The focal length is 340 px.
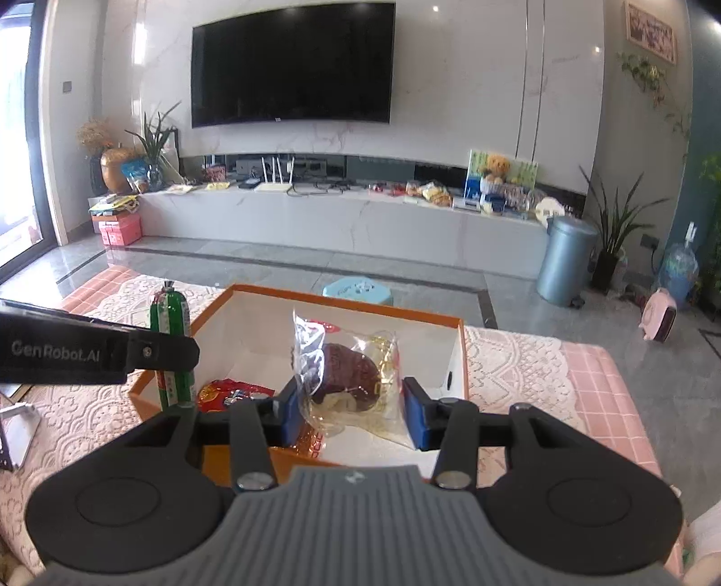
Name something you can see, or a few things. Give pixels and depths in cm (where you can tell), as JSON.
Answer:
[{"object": "blue plastic stool", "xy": [358, 291]}, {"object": "red snack packet", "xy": [230, 395]}, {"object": "green sausage stick", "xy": [174, 314], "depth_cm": 15.8}, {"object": "grey pedal bin", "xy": [563, 262], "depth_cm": 136.6}, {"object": "dark brown pastry", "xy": [347, 379], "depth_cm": 13.0}]

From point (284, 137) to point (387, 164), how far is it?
62.3cm

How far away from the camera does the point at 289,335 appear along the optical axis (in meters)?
0.441

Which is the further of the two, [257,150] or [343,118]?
[257,150]

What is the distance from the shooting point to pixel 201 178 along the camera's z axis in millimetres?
2000

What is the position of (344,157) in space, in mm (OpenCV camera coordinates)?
(-66, -834, 1798)

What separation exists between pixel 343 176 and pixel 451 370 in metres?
1.697

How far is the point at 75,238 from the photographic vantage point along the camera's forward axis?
79.45 inches

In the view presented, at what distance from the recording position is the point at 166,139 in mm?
1831

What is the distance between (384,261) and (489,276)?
558mm

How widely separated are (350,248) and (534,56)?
1.506m

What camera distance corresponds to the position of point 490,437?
0.081 meters

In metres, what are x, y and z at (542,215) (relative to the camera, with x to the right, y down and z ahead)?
(0.951, -0.451, 1.504)

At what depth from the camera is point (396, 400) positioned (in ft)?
0.404

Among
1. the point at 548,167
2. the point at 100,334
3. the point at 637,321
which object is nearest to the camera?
the point at 100,334

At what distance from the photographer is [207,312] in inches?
14.61

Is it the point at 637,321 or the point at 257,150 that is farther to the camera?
the point at 257,150

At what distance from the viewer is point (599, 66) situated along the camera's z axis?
3.746 feet
